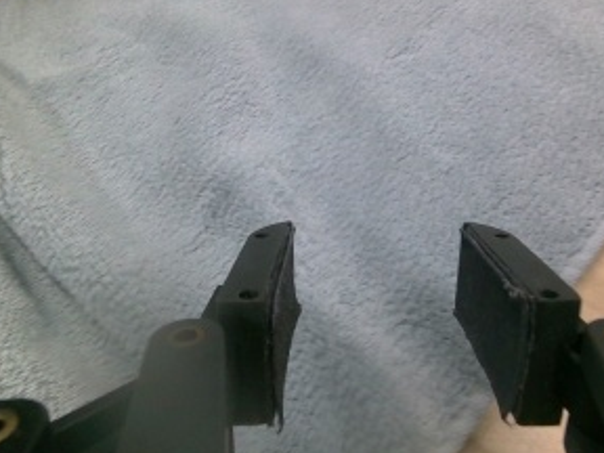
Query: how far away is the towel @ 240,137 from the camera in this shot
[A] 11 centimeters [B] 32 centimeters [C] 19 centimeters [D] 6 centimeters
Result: C
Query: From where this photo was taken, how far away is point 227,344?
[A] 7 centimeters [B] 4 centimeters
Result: A
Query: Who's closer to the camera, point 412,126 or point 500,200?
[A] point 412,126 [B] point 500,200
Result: B
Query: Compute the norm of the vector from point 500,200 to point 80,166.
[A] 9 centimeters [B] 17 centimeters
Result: B
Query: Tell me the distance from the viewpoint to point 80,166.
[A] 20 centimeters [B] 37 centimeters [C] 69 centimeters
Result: A
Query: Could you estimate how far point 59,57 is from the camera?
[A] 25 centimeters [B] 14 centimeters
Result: A
